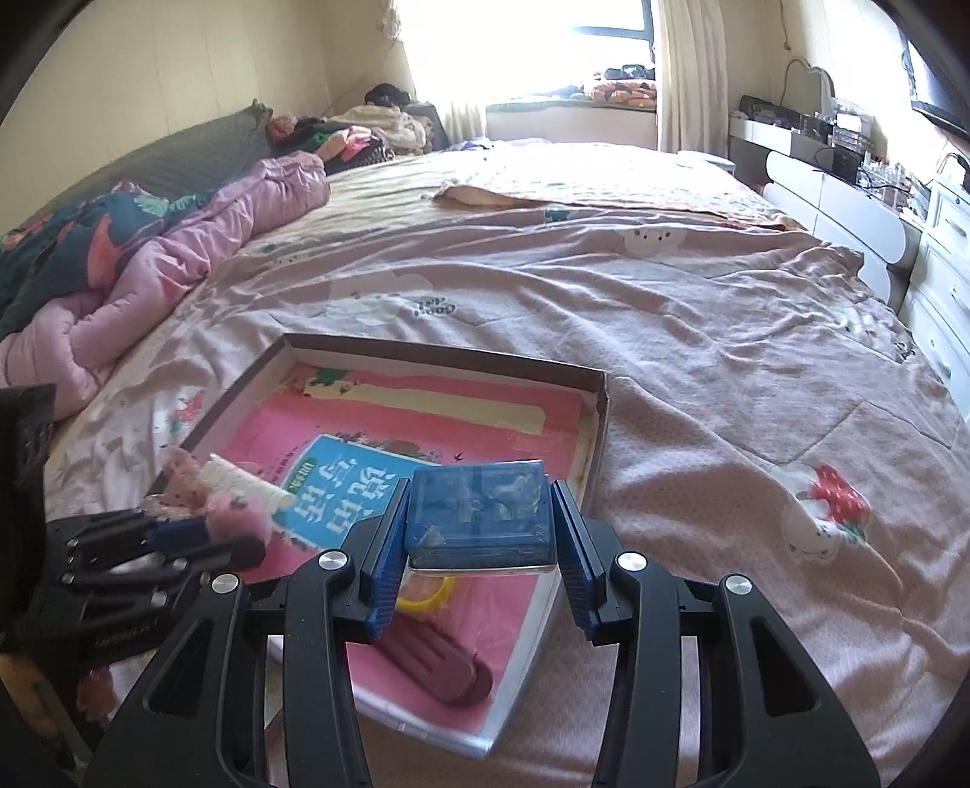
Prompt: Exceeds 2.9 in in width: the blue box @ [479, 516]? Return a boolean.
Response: false

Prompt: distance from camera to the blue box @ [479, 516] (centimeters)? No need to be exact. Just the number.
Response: 10

